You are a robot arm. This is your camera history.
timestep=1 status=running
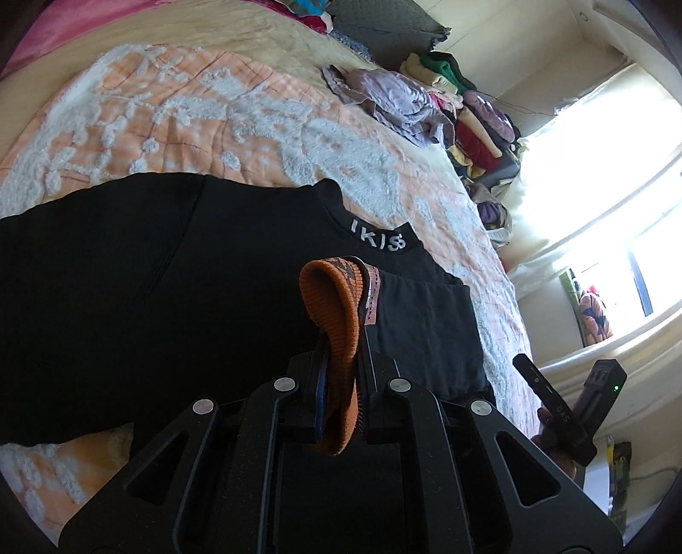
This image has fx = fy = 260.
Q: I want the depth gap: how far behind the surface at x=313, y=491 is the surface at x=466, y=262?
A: 13.8 inches
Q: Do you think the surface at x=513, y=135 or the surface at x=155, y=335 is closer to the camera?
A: the surface at x=155, y=335
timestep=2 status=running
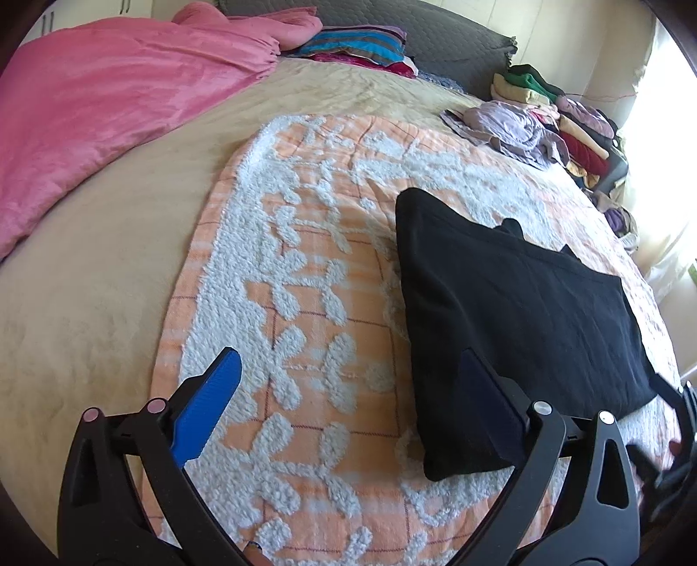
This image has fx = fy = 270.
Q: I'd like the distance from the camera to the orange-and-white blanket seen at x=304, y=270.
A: 7.8 inches
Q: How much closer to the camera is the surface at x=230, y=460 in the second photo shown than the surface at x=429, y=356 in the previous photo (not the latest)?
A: 5.7 inches
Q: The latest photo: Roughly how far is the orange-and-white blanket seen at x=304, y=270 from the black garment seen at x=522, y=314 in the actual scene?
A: 6.9 inches
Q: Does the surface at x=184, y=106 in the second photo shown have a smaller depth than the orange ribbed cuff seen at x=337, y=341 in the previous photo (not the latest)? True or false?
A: false
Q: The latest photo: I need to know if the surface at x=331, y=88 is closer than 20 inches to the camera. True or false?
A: false
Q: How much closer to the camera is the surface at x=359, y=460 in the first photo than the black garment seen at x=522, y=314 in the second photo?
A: 1.3 inches
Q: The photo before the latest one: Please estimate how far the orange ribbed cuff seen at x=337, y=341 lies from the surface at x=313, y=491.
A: 4.3 inches
